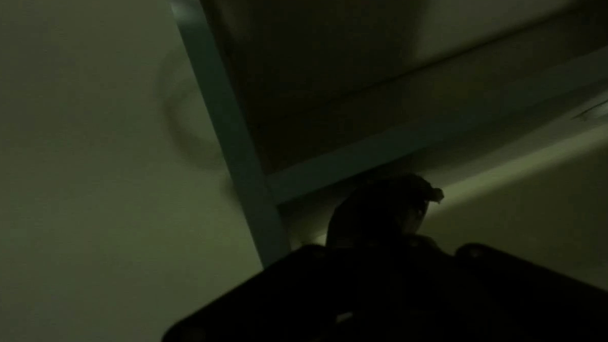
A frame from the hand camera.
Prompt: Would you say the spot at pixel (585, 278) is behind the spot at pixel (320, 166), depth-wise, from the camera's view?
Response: yes

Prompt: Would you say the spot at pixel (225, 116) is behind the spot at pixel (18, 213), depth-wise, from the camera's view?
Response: no

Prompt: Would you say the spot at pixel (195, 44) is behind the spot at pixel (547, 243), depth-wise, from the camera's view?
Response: no

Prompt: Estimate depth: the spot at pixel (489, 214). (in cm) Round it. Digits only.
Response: 54

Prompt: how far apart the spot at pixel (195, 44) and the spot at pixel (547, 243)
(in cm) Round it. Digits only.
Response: 55

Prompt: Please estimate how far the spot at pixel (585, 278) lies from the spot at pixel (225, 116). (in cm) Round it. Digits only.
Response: 56

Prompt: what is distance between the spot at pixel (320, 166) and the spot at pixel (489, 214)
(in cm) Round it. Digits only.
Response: 47

